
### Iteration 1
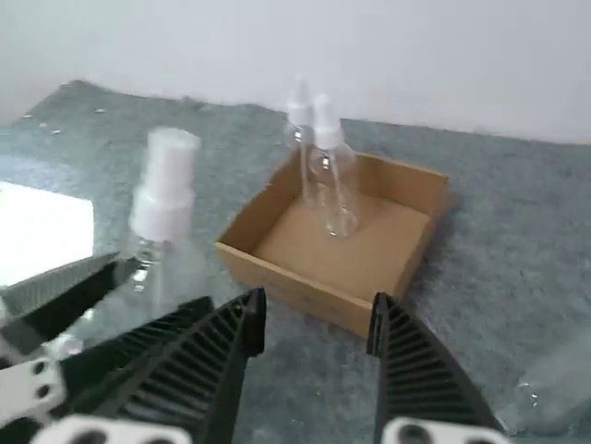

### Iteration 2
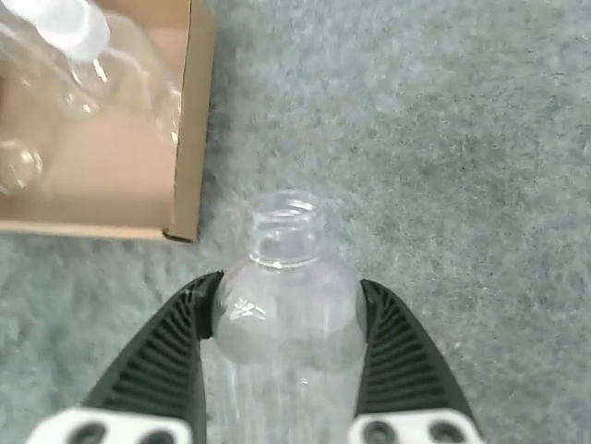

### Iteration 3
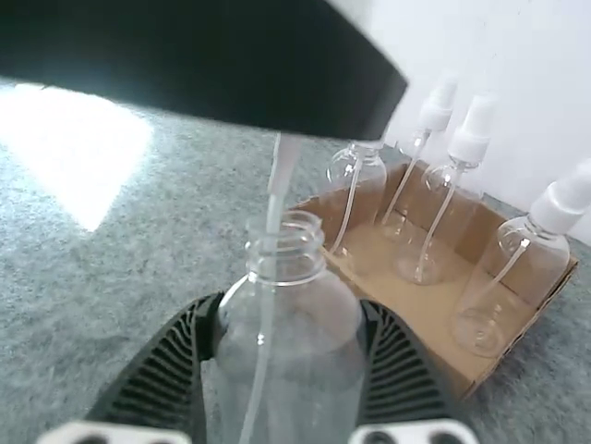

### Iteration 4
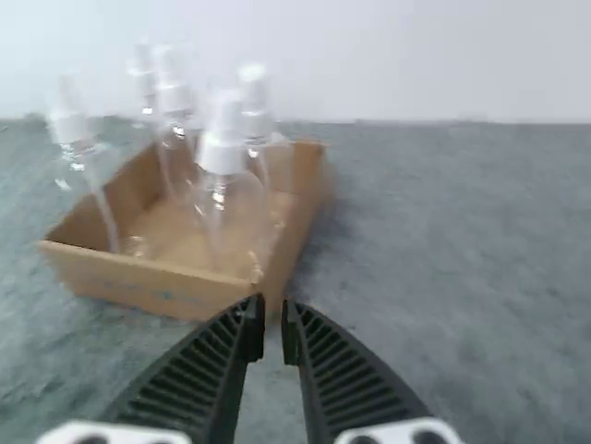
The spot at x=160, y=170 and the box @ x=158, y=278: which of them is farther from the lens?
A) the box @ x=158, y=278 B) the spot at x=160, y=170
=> B
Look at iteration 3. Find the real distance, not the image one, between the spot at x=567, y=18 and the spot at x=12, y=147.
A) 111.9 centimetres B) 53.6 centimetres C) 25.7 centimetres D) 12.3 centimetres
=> B
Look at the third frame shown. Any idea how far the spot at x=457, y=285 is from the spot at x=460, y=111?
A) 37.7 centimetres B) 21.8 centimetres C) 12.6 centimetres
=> B
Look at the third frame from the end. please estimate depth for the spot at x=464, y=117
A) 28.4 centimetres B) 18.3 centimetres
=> A
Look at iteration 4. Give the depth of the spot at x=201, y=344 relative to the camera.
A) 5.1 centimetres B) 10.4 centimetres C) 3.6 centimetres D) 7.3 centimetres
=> B
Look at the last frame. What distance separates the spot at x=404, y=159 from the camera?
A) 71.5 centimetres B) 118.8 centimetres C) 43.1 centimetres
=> C
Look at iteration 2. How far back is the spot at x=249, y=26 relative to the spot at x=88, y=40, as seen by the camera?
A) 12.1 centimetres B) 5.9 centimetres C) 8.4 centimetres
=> A
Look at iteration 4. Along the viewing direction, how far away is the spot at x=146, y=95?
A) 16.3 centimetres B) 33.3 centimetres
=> B
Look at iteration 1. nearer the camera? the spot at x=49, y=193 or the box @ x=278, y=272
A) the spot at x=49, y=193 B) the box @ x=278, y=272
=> B
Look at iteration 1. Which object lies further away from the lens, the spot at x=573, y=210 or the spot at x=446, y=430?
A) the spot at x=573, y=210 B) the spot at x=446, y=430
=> A
